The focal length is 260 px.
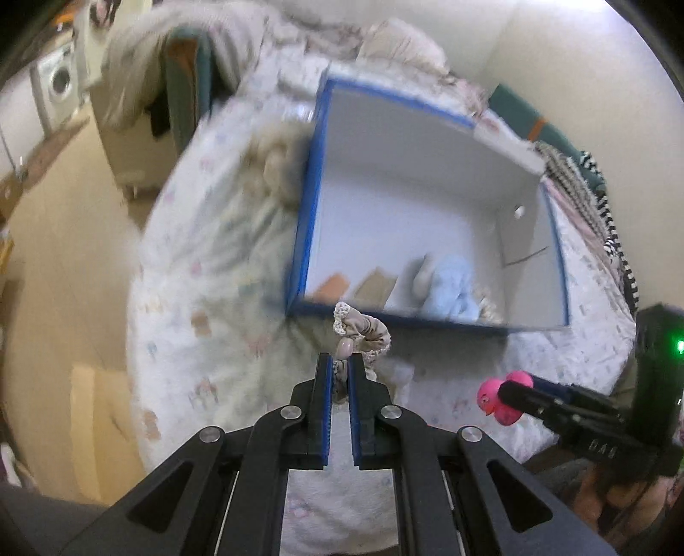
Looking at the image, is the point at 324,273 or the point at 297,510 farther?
the point at 324,273

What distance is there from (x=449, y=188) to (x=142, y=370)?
466mm

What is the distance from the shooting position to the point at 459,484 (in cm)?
5.4

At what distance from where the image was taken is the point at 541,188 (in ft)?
0.95

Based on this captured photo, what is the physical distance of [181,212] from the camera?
0.28 metres

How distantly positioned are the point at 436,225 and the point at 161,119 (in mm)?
757

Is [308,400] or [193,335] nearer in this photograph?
[308,400]

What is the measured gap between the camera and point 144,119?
0.48m

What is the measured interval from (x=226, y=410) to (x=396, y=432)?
19.8 centimetres

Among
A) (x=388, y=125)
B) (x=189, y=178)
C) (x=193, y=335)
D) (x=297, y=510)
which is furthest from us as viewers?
(x=189, y=178)

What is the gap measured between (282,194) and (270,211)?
0.03 meters

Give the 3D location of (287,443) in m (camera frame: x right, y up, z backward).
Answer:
(-0.016, -0.047, -0.070)

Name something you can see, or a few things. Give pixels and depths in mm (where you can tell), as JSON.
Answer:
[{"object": "duck", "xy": [496, 398], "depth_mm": 162}, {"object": "beige plush", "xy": [274, 167], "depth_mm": 298}, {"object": "blue-walled box", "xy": [305, 214]}, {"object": "beige lace-edged scrunchie", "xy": [364, 332]}]

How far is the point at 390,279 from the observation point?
31.1cm

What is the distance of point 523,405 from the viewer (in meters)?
0.14

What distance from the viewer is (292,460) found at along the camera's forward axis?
0.220 feet

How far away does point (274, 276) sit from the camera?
0.28 m

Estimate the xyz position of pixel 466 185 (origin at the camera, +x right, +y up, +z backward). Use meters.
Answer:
(0.197, 0.164, -0.354)
